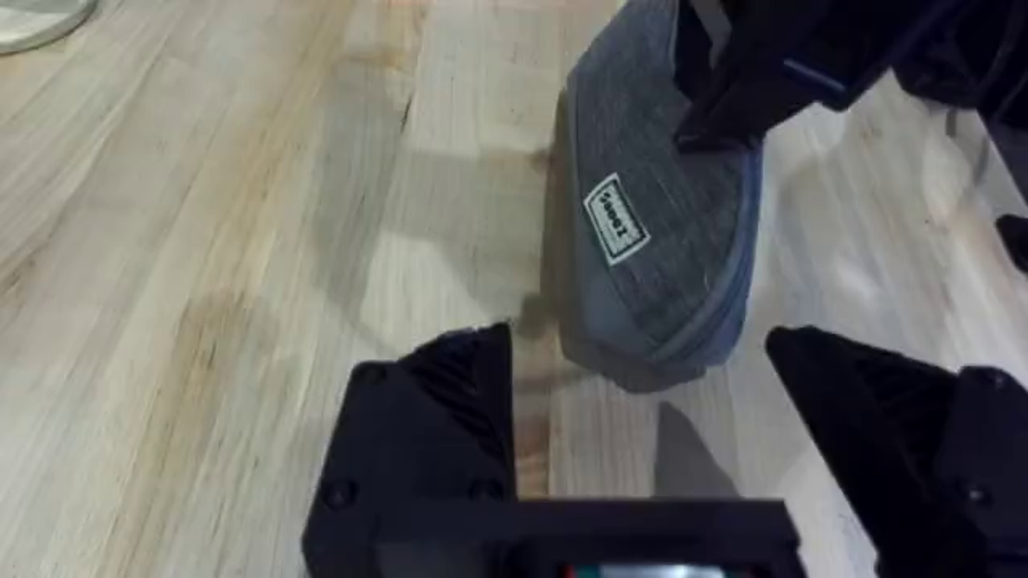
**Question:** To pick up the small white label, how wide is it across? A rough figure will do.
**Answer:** 2 centimeters.

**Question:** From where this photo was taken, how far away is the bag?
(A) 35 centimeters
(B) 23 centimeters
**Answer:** (B) 23 centimeters

